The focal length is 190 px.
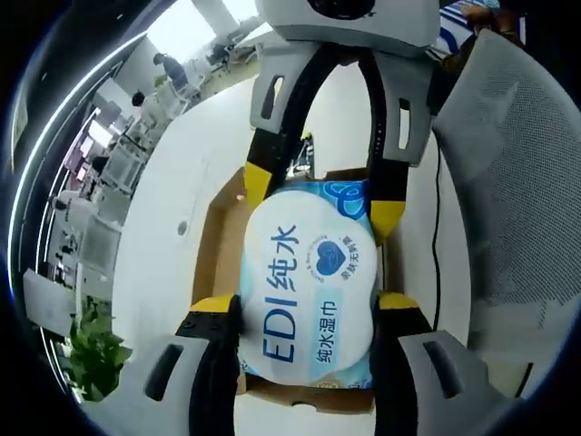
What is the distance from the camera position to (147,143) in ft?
7.717

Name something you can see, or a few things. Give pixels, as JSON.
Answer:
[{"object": "mesh chair", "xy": [522, 182]}]

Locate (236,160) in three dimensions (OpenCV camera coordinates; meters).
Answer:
(-0.157, -0.127, 0.452)

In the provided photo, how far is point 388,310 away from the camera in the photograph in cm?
7.7

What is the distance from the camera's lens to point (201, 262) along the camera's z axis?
31.3 centimetres

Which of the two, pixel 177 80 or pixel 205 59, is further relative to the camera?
pixel 205 59

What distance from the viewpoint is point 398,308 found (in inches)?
3.03

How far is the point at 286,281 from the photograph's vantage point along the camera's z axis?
93 mm

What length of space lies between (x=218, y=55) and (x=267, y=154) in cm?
469.4

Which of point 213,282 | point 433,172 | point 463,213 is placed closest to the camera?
point 463,213

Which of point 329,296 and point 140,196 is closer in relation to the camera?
point 329,296

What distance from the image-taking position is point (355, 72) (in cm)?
45.4

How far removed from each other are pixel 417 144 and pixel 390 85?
0.033 meters

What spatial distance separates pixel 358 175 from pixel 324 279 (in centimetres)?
16.8

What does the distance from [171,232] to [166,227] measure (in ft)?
0.125

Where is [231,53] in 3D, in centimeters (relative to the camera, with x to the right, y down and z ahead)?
(-148.3, -343.4, 293.3)

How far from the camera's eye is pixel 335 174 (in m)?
0.234

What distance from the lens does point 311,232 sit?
0.099 metres
